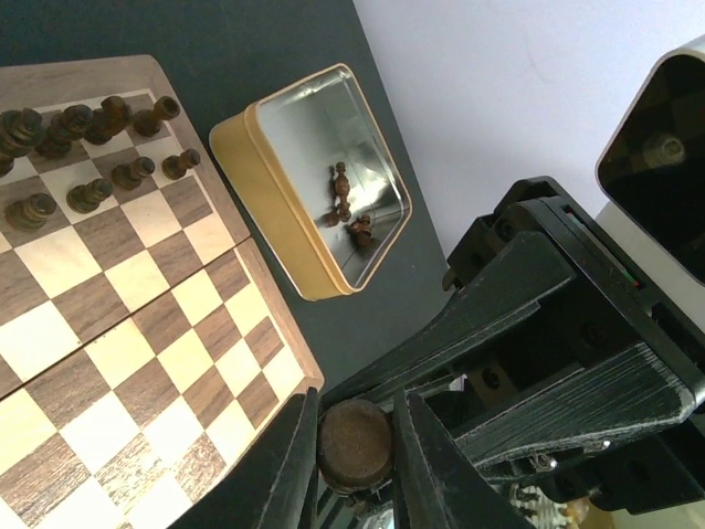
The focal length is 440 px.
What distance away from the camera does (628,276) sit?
124mm

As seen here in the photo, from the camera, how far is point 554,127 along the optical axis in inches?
24.17

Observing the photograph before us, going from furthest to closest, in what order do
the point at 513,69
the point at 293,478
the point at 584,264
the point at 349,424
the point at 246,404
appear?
the point at 513,69
the point at 246,404
the point at 584,264
the point at 349,424
the point at 293,478

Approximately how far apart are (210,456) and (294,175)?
0.872 feet

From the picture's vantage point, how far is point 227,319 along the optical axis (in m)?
0.305

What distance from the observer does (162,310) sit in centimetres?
26.6

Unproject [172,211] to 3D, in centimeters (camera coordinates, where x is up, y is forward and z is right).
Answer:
(3.5, 28.6, -11.9)

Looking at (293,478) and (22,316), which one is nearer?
(293,478)

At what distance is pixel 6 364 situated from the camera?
198mm

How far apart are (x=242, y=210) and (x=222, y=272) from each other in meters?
0.079

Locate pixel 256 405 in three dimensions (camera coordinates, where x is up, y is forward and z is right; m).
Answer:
(-0.103, 0.313, -0.069)

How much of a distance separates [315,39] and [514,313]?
0.503 m

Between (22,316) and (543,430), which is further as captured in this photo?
(22,316)

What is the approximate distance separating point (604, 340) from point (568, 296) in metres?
0.015

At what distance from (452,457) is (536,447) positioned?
45 mm

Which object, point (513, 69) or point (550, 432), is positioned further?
point (513, 69)

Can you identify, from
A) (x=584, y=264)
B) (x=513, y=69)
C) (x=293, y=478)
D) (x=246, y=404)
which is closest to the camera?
(x=293, y=478)

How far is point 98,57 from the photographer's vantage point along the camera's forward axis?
290 mm

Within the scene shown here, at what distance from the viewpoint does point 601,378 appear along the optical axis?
10.2 cm

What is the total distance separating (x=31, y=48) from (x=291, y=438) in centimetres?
30.6

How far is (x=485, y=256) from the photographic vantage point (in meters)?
0.154

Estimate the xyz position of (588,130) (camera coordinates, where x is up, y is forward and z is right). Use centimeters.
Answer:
(18.6, 59.6, 32.8)

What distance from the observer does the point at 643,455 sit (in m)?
0.124
